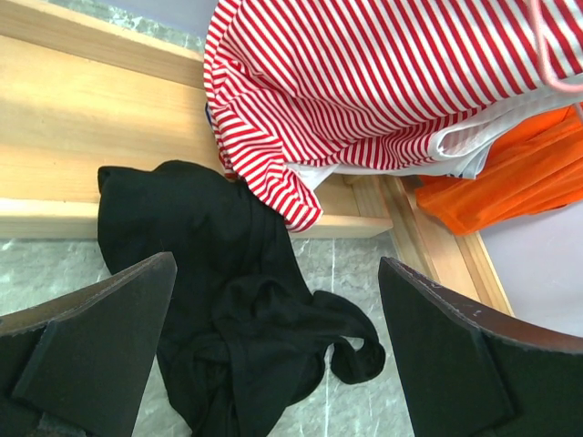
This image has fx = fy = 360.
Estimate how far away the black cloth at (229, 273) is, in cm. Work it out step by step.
Actual size ≈ 28.4 cm
Edges: (178, 161), (290, 404)
Apparent size = √((290 − 178)² + (404 − 161)²) = 268 px
Depth = focal length × actual size ÷ apparent size = 360 × 28.4 ÷ 268 = 38.1 cm
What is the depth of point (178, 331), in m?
0.348
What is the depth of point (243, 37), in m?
0.361
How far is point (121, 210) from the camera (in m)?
0.315
